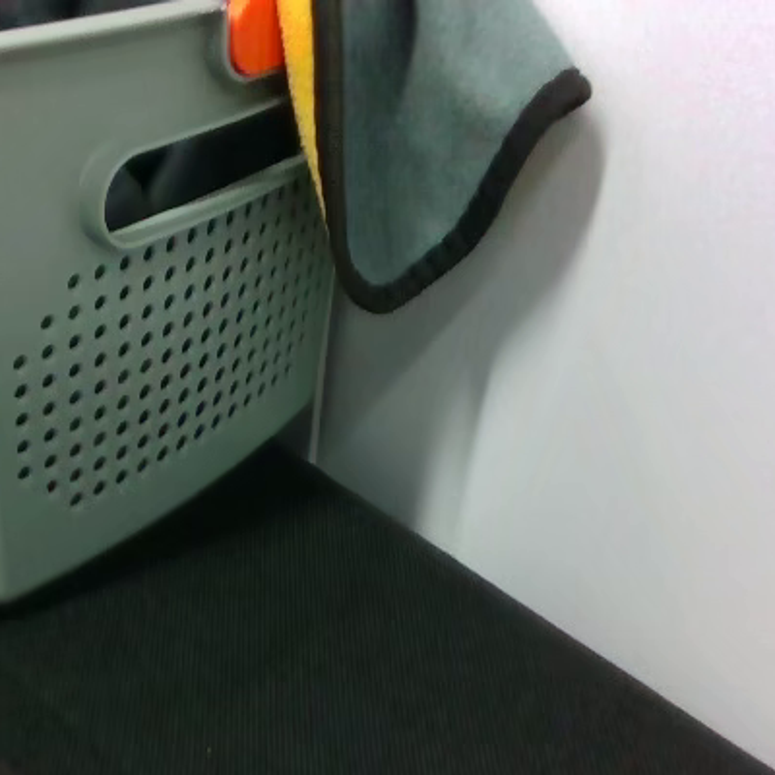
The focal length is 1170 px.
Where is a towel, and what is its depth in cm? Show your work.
Location: (425, 97)
Endpoints: (309, 161), (588, 96)
Span in the image = √((588 − 309)² + (161 − 96)²) = 286 px
Physical span ≈ 8.7 cm
Distance = focal length × physical span ÷ span in the image = 1170 × 8.7 ÷ 286 = 35.6 cm
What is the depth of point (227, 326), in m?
0.42
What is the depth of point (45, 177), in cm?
31.8
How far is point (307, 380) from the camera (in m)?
0.50
